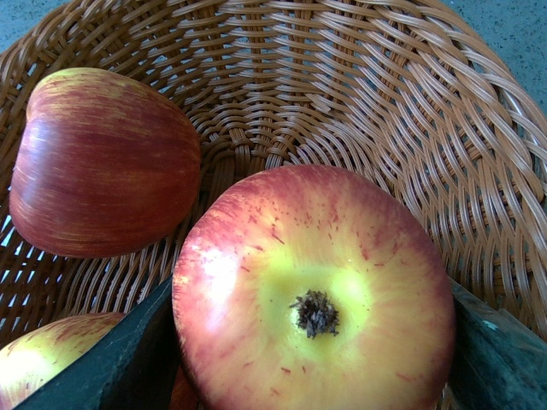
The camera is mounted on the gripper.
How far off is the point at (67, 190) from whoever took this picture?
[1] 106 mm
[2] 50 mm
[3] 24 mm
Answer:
1
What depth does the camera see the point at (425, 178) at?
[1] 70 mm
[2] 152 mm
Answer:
2
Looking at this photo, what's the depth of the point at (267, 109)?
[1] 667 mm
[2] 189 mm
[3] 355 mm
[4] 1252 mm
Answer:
2
